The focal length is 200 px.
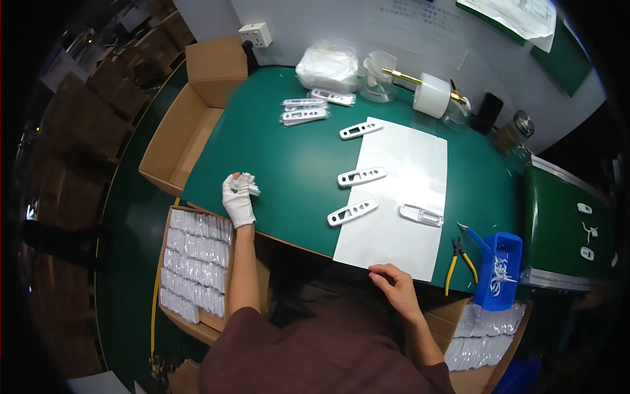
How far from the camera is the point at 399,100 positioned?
0.52 m

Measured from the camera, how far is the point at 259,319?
0.35m

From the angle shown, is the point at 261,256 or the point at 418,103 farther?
the point at 261,256

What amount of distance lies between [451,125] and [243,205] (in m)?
0.63

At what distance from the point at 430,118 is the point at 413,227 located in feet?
1.13

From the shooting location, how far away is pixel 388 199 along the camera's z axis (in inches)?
17.87

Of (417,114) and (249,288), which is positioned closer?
(249,288)

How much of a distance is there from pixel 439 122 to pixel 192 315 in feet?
3.27

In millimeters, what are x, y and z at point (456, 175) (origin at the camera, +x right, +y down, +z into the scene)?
(381, -80, 458)

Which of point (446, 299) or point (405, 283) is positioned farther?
point (446, 299)

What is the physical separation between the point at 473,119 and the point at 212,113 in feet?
3.88

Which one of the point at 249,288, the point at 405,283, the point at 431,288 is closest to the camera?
the point at 405,283

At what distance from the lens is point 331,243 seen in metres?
0.45

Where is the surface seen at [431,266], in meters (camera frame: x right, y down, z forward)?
(0.271, 0.150, 0.415)

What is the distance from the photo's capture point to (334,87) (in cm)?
54.6

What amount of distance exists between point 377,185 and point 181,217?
2.095ft

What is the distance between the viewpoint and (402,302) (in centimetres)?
33.2

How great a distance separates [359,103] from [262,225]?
441 millimetres

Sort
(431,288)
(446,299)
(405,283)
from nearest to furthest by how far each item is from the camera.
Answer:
(405,283) → (446,299) → (431,288)

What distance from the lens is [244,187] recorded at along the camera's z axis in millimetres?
424

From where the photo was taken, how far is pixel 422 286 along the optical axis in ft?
1.74

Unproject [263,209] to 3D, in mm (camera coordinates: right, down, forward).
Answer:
(-140, 13, 502)

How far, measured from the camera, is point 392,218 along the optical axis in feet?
1.46
